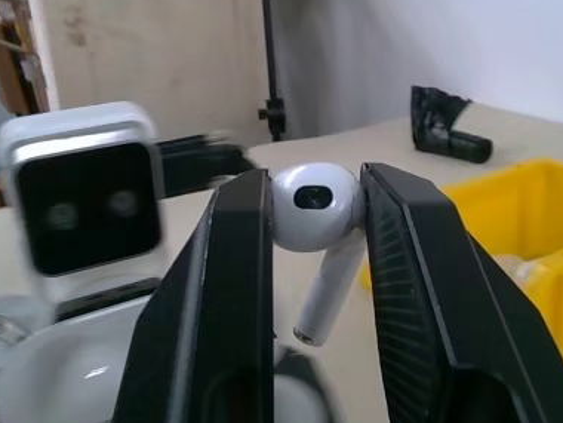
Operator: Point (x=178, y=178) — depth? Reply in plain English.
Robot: The estimated depth of point (x=178, y=178) from the camera is 195 mm.
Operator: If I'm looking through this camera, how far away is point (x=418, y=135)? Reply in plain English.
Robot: Relative to the camera, point (x=418, y=135) sits at a depth of 796 mm.
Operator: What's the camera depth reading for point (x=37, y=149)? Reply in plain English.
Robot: In camera coordinates, point (x=37, y=149) has a depth of 164 mm.
